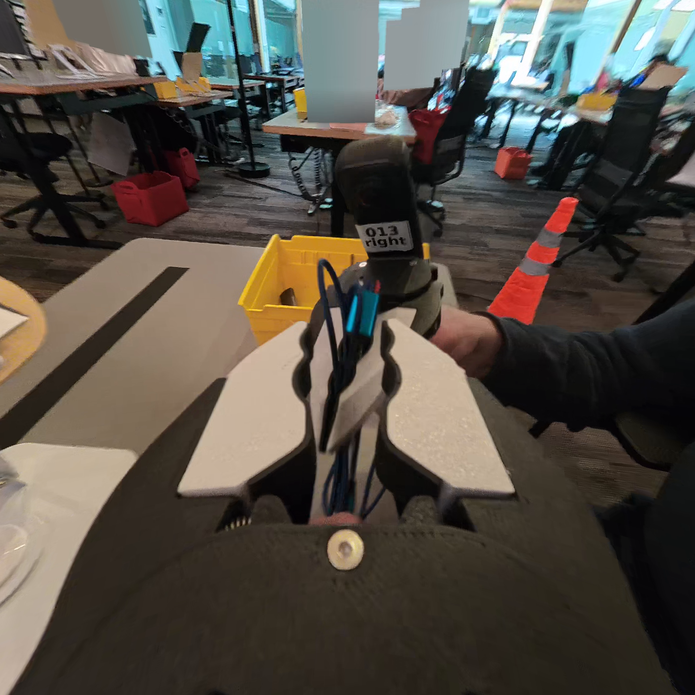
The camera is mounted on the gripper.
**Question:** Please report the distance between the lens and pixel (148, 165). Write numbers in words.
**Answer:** Two thousand six hundred twenty-two millimetres

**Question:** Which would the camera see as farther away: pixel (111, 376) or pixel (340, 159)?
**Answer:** Pixel (111, 376)

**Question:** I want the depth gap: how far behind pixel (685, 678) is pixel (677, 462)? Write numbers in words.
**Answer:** Fifty-eight millimetres

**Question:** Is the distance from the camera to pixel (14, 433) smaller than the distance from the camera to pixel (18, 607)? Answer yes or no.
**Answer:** No

